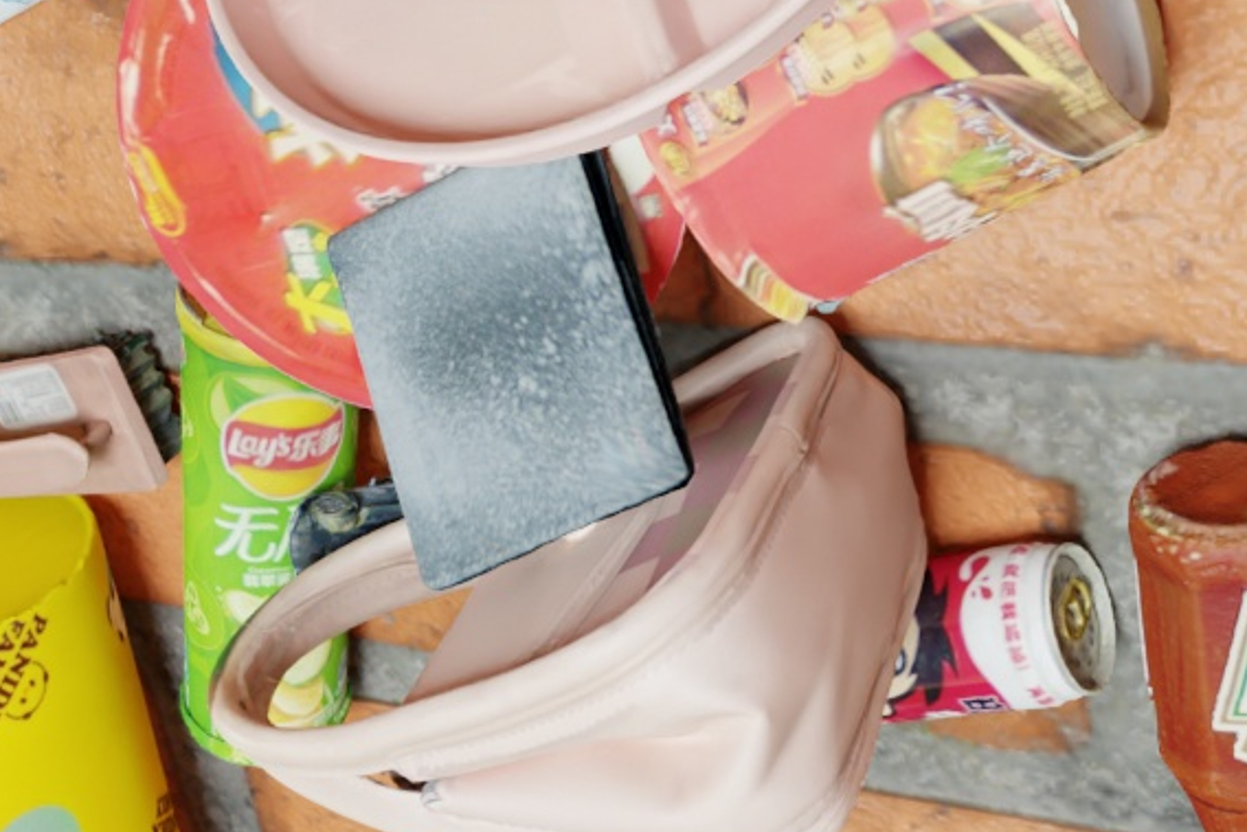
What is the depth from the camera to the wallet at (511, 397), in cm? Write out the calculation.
Edges: (461, 168), (561, 537)
True size across the line of sight ≈ 11.4 cm
Size in pixels = √((561 − 461)² + (537 − 168)²) = 382 px
Focal length ≈ 2010 px
Distance from the camera = focal length × true size ÷ size in pixels = 2010 × 11.4 ÷ 382 = 60.0 cm
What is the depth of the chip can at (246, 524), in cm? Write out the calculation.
Edges: (212, 319), (219, 759)
True size across the line of sight ≈ 17.3 cm
Size in pixels = √((219 − 212)² + (759 − 319)²) = 440 px
Distance from the camera = focal length × true size ÷ size in pixels = 2010 × 17.3 ÷ 440 = 79.0 cm
